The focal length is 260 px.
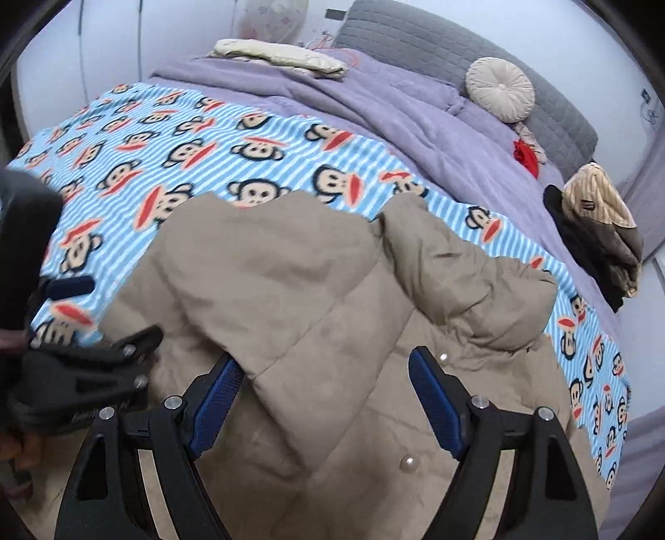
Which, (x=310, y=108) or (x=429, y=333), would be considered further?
(x=310, y=108)

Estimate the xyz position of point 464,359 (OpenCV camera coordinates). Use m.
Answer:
(0.143, 0.078, 0.227)

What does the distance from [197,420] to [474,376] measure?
0.253m

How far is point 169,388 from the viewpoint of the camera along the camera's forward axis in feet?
0.436

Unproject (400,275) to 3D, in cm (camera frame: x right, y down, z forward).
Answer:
(7.5, -0.8, 25.0)

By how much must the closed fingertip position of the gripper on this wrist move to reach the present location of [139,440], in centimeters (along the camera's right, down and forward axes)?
(-6.5, 1.7, -7.2)

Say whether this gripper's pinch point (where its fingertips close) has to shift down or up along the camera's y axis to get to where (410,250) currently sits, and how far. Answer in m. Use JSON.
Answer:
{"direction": "up", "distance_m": 0.070}

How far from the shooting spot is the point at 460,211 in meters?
0.373

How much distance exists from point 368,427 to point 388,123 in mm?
534

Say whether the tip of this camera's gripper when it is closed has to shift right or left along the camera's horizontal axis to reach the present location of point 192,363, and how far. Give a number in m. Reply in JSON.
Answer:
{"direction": "left", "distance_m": 0.092}

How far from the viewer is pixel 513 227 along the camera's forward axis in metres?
0.381

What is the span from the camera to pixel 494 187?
462 millimetres

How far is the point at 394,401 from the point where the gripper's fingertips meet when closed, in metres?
0.098

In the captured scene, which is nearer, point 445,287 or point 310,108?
point 445,287

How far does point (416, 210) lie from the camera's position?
27.3cm

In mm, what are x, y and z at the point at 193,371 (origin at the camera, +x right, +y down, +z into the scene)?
(-89, 59, 148)

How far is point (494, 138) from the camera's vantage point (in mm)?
791

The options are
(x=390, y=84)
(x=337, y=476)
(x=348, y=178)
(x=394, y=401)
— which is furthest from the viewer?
(x=390, y=84)

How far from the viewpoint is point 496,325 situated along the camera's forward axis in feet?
0.750

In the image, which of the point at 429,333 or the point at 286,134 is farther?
the point at 286,134

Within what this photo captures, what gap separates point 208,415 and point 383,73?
4.123ft

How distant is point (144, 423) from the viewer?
63 millimetres

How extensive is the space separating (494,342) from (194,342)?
28.5 centimetres

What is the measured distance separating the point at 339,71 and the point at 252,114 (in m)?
0.371

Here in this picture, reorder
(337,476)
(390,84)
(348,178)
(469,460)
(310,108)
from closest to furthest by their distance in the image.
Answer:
(469,460) < (337,476) < (348,178) < (310,108) < (390,84)

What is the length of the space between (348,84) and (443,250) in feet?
2.185

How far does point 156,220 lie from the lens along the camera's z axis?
24.4cm
